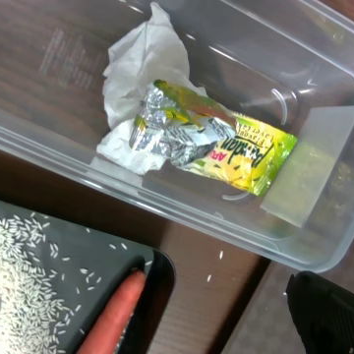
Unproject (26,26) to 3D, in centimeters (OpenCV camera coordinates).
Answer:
(-11.4, -11.4, 22.9)

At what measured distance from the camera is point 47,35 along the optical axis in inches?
9.18

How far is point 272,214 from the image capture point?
290mm

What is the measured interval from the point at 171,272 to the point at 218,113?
5.31 inches

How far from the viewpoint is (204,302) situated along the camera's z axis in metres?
0.294

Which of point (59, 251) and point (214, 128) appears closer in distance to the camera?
point (214, 128)

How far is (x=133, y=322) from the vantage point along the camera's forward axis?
0.271m

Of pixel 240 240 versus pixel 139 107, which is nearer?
pixel 240 240

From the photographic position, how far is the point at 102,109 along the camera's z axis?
0.250 metres

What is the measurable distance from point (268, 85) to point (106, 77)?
134mm

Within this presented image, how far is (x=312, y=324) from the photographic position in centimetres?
8.8

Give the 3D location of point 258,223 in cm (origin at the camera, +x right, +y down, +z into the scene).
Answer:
(7.0, 4.1, 29.2)

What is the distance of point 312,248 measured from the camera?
209 mm

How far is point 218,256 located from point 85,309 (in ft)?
0.408

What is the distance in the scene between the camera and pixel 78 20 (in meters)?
0.237

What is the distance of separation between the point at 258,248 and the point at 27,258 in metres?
0.180

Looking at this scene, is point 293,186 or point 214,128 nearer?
point 214,128

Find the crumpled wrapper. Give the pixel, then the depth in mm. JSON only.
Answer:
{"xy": [214, 139], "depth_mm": 190}
